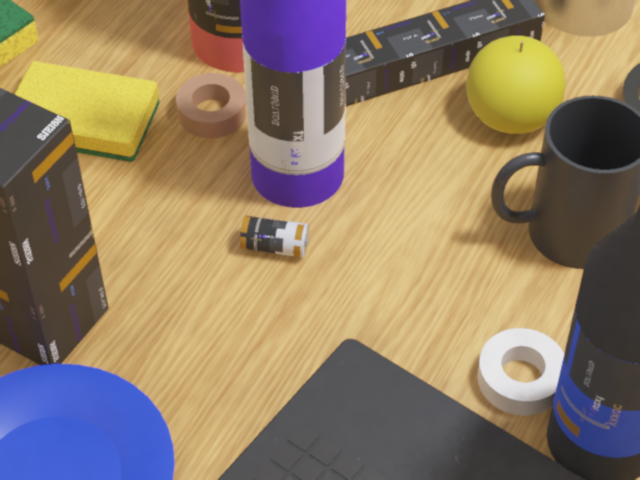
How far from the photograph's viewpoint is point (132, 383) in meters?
1.02

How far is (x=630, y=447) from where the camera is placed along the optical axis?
0.93 meters

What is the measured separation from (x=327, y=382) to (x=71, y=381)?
18.3 centimetres

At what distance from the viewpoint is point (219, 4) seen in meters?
1.16

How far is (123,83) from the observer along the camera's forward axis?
1.18 meters

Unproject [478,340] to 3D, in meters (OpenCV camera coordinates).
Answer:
(0.117, 0.074, 1.043)

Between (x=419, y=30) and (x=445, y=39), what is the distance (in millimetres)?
24

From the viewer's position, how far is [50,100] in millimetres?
1167

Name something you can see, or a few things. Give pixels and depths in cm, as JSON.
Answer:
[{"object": "battery", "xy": [274, 236], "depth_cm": 107.7}, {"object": "box", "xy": [432, 45], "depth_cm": 118.7}]

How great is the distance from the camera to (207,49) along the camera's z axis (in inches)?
47.75

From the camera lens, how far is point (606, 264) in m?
0.82

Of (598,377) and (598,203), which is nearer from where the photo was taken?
(598,377)

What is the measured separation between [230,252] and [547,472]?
302mm

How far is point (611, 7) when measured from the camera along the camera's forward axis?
4.019 feet

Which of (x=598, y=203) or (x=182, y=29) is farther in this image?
(x=182, y=29)

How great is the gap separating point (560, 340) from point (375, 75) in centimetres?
28.5

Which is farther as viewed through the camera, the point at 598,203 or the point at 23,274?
the point at 598,203

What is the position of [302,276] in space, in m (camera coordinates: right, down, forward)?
(-0.013, 0.028, 1.081)
